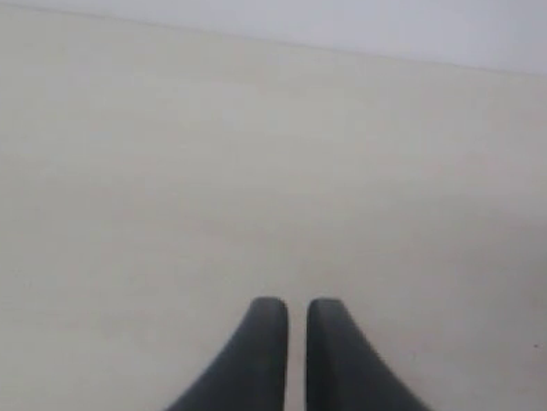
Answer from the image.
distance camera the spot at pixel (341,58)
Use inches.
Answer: About 24.4 inches
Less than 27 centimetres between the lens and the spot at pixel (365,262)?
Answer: Nope
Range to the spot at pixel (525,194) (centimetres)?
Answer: About 45.6 centimetres
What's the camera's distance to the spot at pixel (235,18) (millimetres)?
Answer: About 629 millimetres
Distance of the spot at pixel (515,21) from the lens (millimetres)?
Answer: About 592 millimetres
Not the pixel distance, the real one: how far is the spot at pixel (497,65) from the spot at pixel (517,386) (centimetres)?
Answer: About 37.9 centimetres
